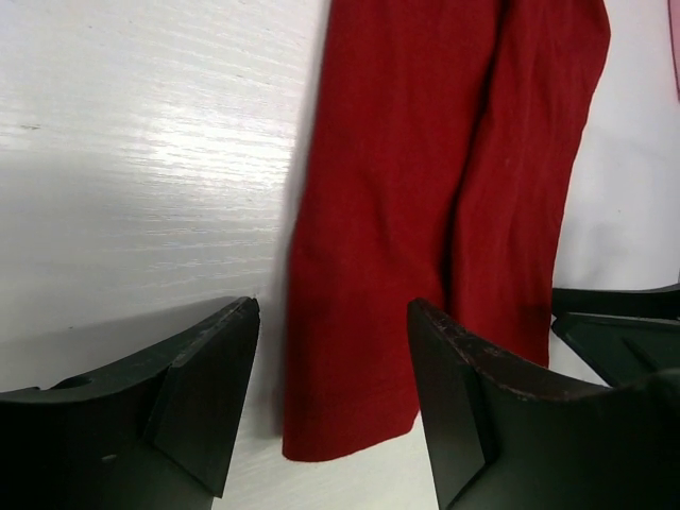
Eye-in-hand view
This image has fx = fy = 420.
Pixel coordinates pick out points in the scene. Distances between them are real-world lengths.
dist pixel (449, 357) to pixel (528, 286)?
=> Around 20.5 cm.
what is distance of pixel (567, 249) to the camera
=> Around 32.1 cm.
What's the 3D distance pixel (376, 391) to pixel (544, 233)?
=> Around 17.2 cm.
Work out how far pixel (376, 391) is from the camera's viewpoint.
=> Around 18.4 cm.
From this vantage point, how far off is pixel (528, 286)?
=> Around 27.4 cm.
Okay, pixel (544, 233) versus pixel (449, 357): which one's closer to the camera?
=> Pixel (449, 357).
